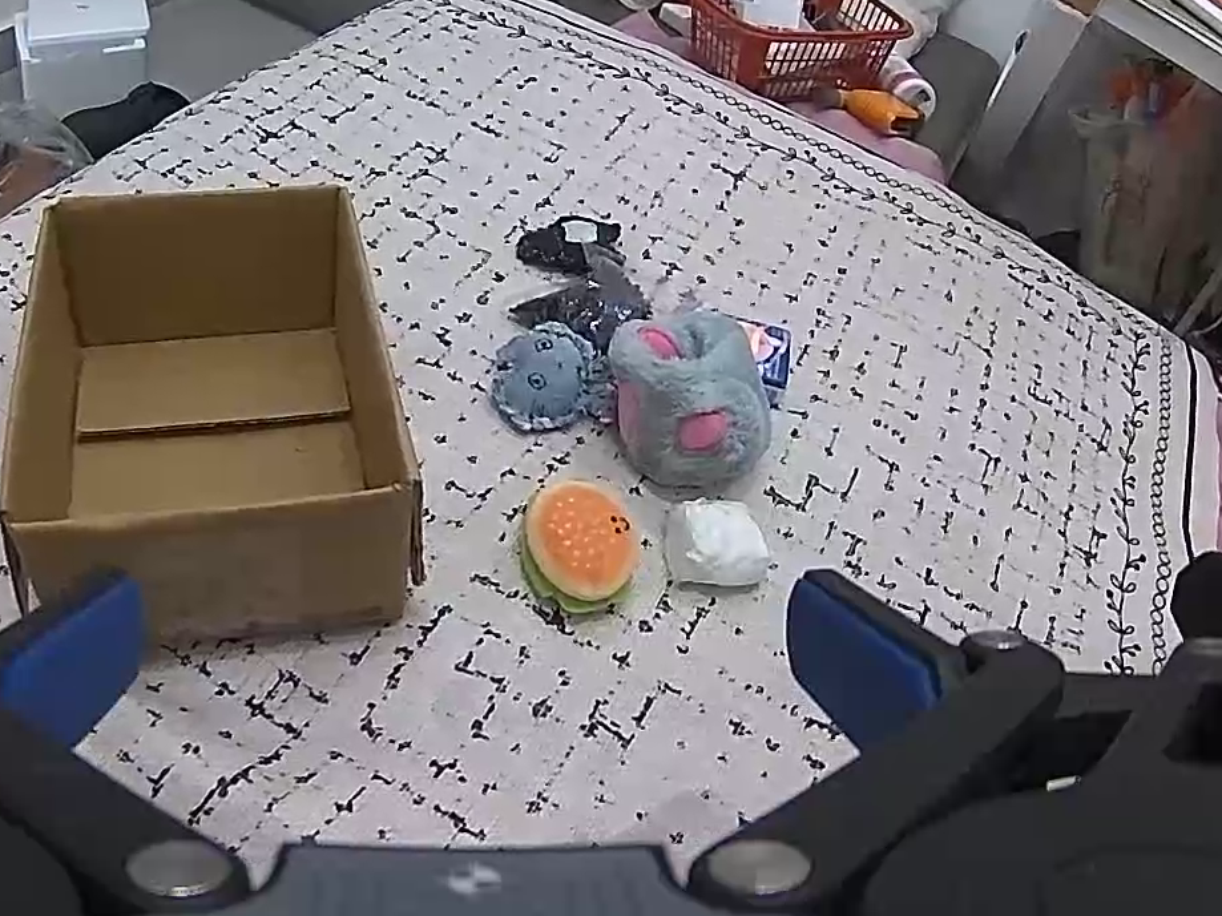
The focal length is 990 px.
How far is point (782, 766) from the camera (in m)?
0.375
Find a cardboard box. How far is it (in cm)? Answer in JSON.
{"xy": [202, 411], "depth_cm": 47.6}
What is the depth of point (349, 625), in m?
0.405
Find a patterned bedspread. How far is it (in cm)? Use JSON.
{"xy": [985, 436], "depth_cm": 52.5}
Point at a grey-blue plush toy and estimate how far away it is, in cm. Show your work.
Position in the image: (549, 375)
Edge pixels: (529, 331), (563, 427)
Apparent size = sqrt((563 - 529)**2 + (427 - 331)**2) = 102 px
Real size ~ 5.4 cm
Depth = focal length * real size / apparent size = 990 * 5.4 / 102 = 52.4 cm
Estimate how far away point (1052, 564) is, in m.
0.467
